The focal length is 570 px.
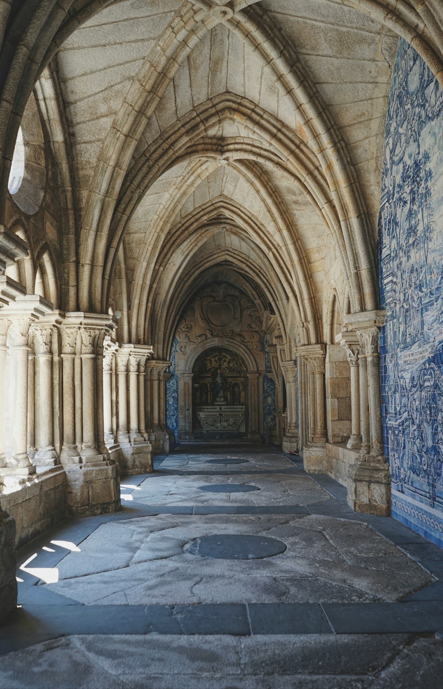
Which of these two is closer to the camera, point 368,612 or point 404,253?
point 368,612

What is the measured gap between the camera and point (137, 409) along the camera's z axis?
32.3 ft

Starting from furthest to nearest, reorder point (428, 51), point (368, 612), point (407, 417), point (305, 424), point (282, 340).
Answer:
point (282, 340) → point (305, 424) → point (407, 417) → point (428, 51) → point (368, 612)

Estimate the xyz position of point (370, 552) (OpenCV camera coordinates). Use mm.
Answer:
(1142, 1590, 4340)

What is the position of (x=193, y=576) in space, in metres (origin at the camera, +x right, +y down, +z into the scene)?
(-0.19, 1.54, 3.77)

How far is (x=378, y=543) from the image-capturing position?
459 centimetres

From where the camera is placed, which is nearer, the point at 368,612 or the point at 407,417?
the point at 368,612

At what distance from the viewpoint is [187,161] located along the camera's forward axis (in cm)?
816

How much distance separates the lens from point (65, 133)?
5691mm

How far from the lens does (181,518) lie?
18.4 ft

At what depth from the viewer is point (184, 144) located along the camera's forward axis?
22.7ft

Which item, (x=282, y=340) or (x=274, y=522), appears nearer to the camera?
(x=274, y=522)

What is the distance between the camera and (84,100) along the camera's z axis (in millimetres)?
5574

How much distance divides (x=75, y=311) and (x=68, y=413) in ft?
3.54

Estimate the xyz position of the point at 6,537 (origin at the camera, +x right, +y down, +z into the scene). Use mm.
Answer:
(-1250, 1121, 3299)

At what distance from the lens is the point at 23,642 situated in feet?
9.14

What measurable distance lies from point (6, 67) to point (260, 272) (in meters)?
11.3

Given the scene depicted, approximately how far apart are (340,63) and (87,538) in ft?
16.8

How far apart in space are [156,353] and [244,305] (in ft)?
18.3

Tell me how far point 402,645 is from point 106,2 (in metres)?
4.47

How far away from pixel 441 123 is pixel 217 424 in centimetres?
1557

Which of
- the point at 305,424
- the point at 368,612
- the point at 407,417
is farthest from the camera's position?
the point at 305,424

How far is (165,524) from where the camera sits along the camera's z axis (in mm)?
5367
